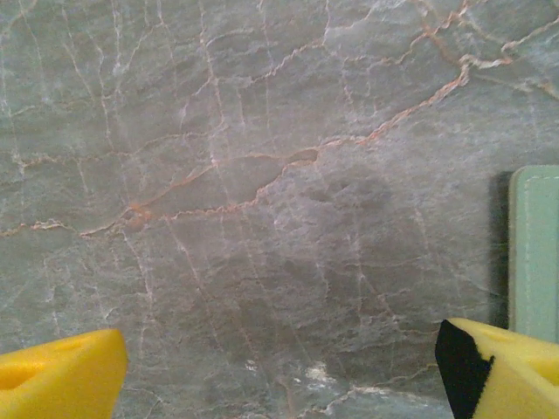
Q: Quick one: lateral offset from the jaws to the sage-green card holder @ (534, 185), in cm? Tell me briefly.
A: Best guess: 8 cm to the right.
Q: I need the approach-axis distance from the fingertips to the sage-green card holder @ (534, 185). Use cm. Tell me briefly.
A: 3 cm more.
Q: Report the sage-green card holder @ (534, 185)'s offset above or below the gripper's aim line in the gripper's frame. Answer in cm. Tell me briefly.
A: It's 3 cm up.
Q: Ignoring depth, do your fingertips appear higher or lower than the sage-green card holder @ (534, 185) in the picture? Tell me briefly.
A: The fingertips are lower in the picture.
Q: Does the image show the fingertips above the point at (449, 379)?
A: Yes.
